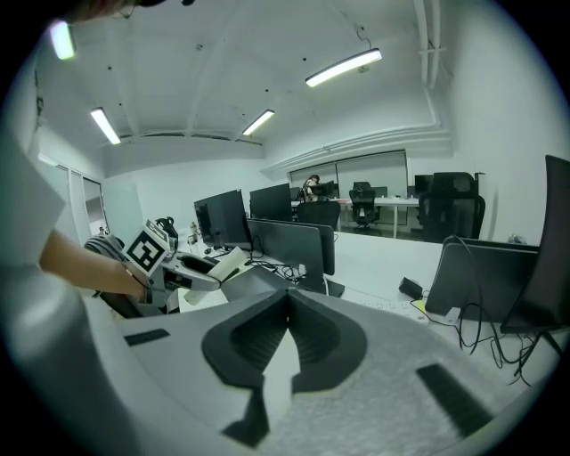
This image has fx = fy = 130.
<question>Does the case near (231, 263) lie farther from the camera than pixel (404, 289)?</question>
<answer>no</answer>
<question>How far does pixel (318, 103) lie from the point of view of this shot in feet? Round it. Just the number.</question>
<answer>9</answer>
<question>Is it more than 4 feet from the camera to pixel (236, 216)?</question>
<answer>no</answer>
<question>Compared with pixel (217, 164), is pixel (359, 132) farther from the camera?</question>
<answer>no</answer>
<question>Of the two, pixel (344, 143) and pixel (271, 195), which one is farther back?</question>
<answer>pixel (344, 143)</answer>
<question>What's the as-the-crow-flies distance from pixel (404, 289) to the case near (231, 263) in feet? Round it. Just the number.</question>
<answer>2</answer>
